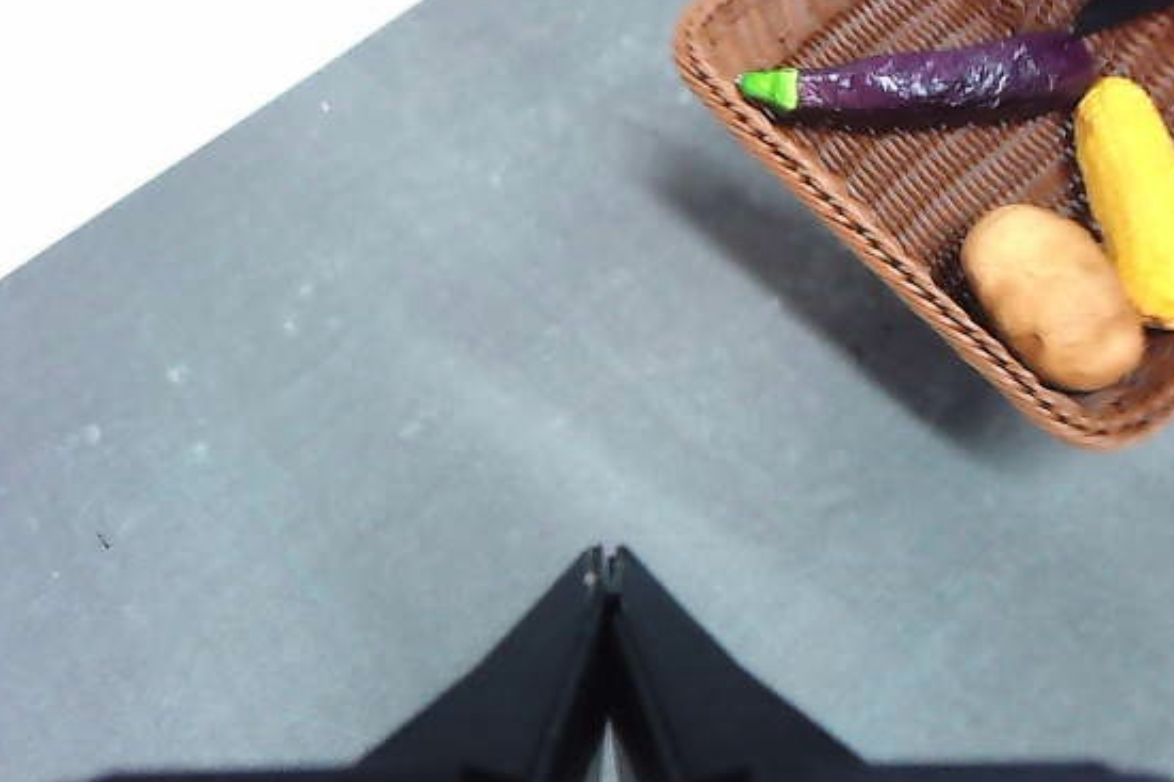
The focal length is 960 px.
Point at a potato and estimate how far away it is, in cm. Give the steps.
Location: (1047, 286)
Opposite edges: (1003, 207), (1103, 386)
Span in pixels = sqrt((1103 - 1003)^2 + (386 - 207)^2) = 205 px
Real span: about 9.4 cm
Depth = focal length * real span / span in pixels = 960 * 9.4 / 205 = 44.0 cm
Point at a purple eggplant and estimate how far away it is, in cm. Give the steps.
Location: (1032, 71)
Opposite edges: (762, 106), (1094, 64)
Span in pixels = sqrt((1094 - 762)^2 + (106 - 64)^2) = 335 px
Real span: about 16.3 cm
Depth = focal length * real span / span in pixels = 960 * 16.3 / 335 = 46.7 cm
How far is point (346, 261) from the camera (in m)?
0.696
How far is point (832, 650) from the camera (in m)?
0.482
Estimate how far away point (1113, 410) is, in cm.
41.0
